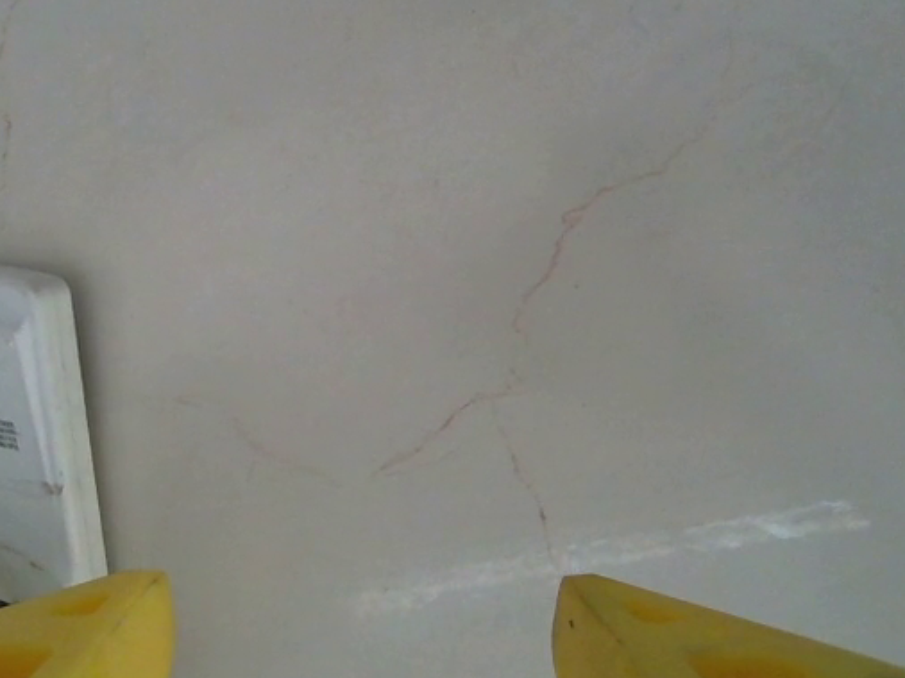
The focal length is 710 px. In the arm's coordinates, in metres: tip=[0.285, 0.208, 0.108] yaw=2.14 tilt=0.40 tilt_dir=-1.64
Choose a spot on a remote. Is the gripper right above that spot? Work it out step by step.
Remote: pixel (9, 426)
Spot straight below the gripper: (481, 406)
Error right in the image ≈ -0.140 m
Error up in the image ≈ -0.016 m
Image right, in the arm's axes = (cos(yaw), sin(yaw)) = (cos(2.14), sin(2.14)) = (-0.539, 0.842)
Image up, in the arm's axes = (-sin(yaw), cos(yaw)) = (-0.842, -0.539)
Move = error right × image right + error up × image up = -0.140 × (-0.539, 0.842) + (-0.016) × (-0.842, -0.539) = (0.089, -0.109) m
Target = tip + move = (0.285, 0.208) + (0.089, -0.109) = (0.374, 0.099) m
Distance to move = √(0.089² + (-0.109)²) = 0.141 m
Lined up (within 0.02 m)? 0.141 ≥ 0.02, so no
